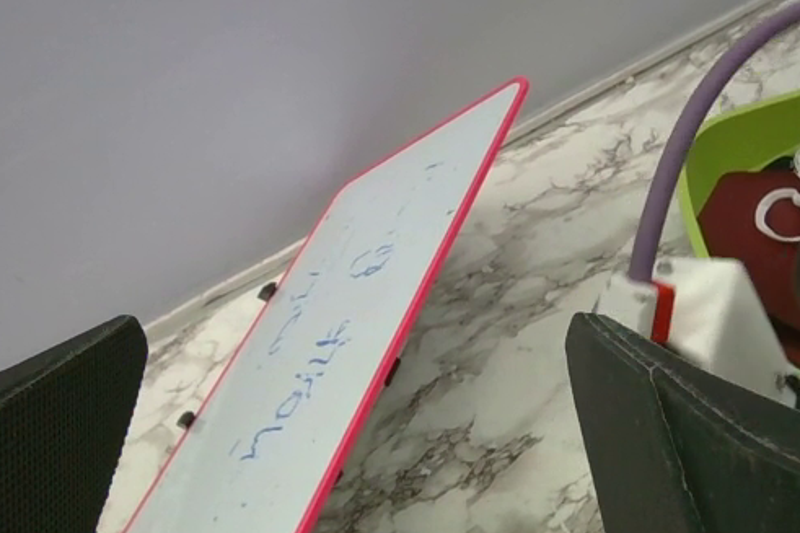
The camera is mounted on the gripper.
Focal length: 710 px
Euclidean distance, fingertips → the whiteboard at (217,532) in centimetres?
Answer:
Approximately 33.5 centimeters.
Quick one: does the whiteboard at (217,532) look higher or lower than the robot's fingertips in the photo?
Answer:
Lower.
